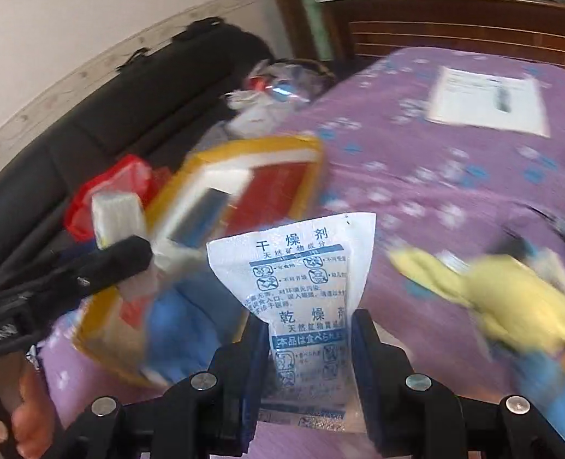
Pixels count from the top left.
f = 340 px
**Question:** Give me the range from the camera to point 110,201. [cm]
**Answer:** Close to 15.6 centimeters.

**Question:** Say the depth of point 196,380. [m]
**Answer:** About 0.079 meters from the camera.

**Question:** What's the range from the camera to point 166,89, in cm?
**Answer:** It's roughly 115.5 centimeters from the lens.

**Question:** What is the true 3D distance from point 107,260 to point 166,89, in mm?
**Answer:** 1207 millimeters

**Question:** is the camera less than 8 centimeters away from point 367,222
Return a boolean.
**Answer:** false

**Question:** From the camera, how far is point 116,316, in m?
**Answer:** Roughly 0.304 meters.

